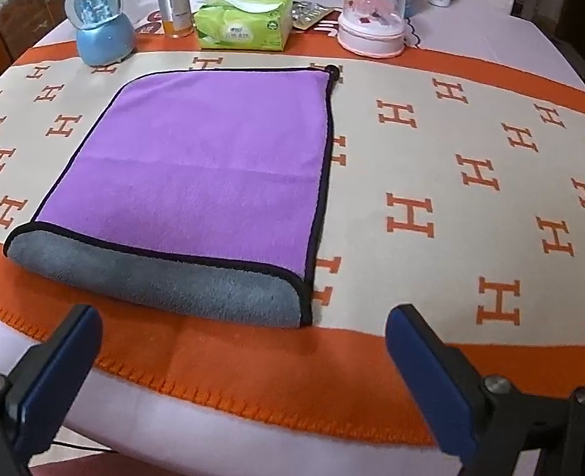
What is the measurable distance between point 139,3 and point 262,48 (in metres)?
0.433

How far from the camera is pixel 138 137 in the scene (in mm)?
387

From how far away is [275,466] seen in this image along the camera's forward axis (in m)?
0.224

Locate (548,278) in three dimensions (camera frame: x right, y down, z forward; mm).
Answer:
(258, 47, 297)

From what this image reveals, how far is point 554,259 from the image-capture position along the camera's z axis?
1.012 ft

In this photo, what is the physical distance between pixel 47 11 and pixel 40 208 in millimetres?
1230

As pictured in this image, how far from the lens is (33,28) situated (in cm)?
99.1

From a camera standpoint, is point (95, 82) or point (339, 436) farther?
point (95, 82)

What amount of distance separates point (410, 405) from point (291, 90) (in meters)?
0.367

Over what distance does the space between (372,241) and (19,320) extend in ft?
1.112

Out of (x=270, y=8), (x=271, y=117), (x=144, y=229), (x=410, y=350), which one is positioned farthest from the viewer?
(x=270, y=8)

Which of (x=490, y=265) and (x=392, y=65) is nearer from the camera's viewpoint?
(x=490, y=265)

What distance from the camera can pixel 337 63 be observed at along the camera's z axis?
476 mm

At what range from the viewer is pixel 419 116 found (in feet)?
1.364

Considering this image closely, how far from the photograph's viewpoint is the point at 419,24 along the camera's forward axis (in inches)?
22.26

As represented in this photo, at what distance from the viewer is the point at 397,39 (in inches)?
18.45

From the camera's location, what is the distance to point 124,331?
0.271 m

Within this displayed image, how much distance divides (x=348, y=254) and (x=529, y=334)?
18.8cm

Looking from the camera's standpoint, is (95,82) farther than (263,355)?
Yes

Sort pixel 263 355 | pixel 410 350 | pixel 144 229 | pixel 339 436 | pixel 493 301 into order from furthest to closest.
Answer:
pixel 144 229 > pixel 493 301 > pixel 263 355 > pixel 339 436 > pixel 410 350

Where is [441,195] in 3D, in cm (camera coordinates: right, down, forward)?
(15.3, -4.0, 35.0)

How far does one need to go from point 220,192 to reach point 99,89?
30.3 cm

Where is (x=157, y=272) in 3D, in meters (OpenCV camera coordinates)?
(-0.111, 0.030, 0.288)
